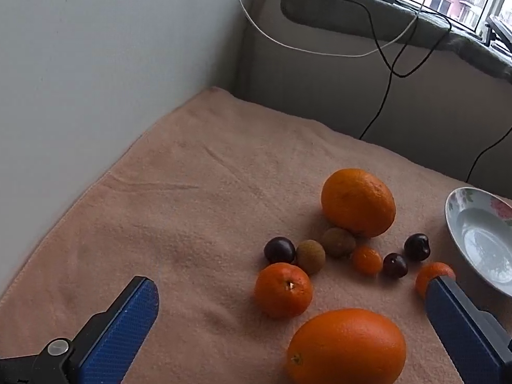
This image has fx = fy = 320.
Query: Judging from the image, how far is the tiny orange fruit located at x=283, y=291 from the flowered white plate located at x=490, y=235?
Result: 0.30 m
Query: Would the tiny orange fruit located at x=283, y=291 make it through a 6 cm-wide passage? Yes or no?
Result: yes
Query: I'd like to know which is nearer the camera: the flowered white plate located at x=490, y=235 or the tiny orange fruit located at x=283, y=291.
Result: the tiny orange fruit
